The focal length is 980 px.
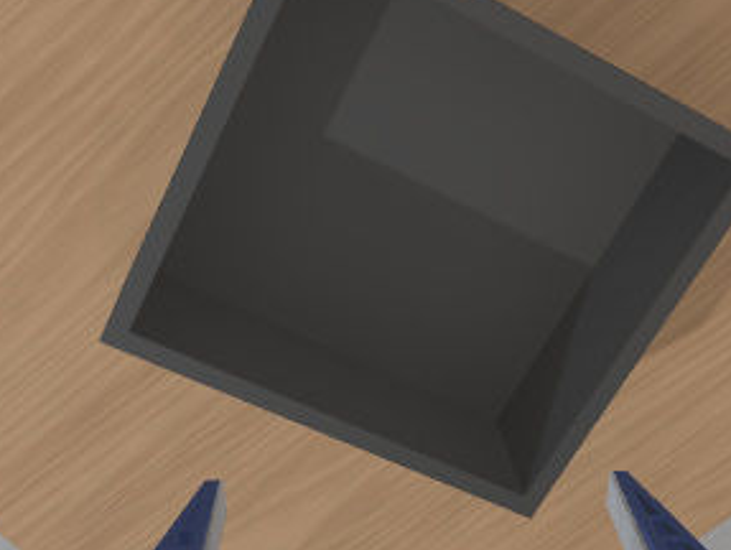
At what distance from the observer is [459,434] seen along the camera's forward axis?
12.20 inches

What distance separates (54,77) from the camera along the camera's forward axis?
0.939 ft

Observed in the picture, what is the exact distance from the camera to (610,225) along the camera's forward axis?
31.1 cm

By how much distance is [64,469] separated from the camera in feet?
1.10

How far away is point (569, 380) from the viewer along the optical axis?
298mm

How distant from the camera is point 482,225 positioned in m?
0.31

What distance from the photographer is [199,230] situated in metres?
0.30

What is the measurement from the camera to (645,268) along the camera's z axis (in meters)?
0.28
